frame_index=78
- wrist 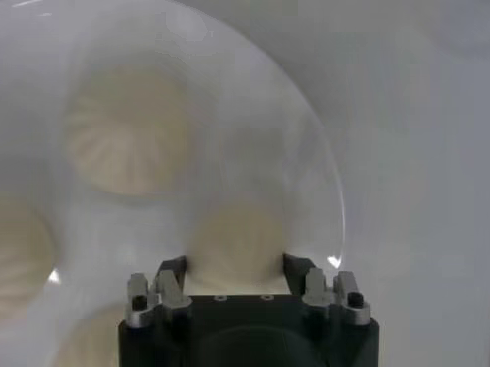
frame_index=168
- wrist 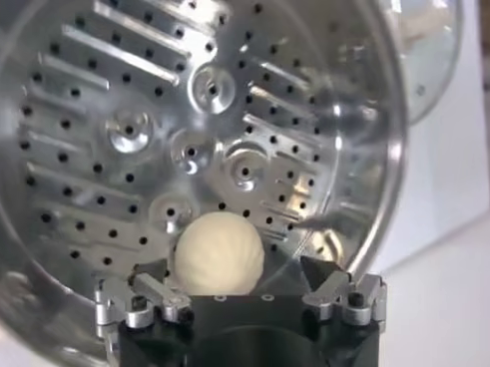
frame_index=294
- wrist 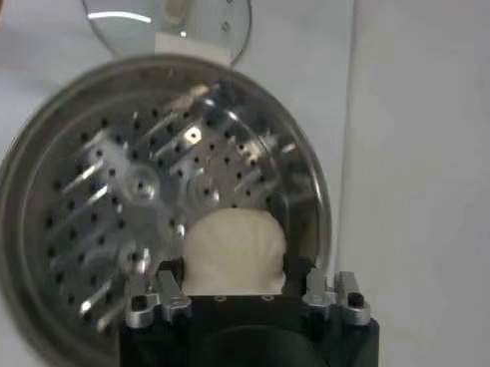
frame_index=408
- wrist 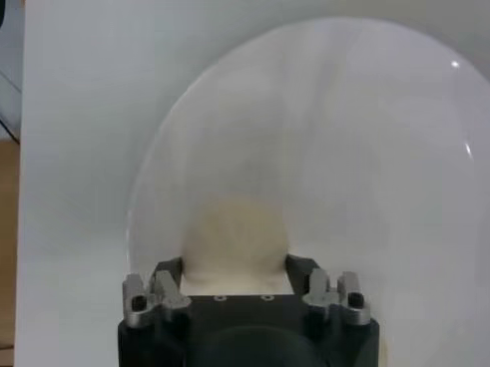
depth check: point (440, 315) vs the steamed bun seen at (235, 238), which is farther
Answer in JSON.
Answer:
{"result": "point (440, 315)"}
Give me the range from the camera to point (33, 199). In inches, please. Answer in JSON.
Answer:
{"result_in": 8.6}
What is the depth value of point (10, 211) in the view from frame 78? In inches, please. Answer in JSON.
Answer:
{"result_in": 7.6}
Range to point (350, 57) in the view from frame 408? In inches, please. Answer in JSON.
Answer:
{"result_in": 9.4}
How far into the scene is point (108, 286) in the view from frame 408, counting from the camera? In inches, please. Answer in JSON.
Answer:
{"result_in": 9.1}
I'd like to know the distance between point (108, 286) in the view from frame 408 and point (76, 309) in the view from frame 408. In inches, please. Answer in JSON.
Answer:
{"result_in": 1.1}
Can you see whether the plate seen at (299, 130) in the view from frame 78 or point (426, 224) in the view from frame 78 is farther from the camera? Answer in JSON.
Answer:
{"result": "point (426, 224) in the view from frame 78"}
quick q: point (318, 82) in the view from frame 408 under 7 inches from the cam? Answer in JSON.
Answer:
{"result": false}
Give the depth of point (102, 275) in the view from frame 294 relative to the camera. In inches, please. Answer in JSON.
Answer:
{"result_in": 12.2}
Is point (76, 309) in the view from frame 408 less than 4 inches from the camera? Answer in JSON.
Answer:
{"result": false}
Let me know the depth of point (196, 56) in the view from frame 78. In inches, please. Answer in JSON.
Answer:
{"result_in": 8.4}
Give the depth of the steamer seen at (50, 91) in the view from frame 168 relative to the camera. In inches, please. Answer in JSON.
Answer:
{"result_in": 8.5}
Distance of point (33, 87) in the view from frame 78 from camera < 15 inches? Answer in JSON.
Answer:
{"result": true}
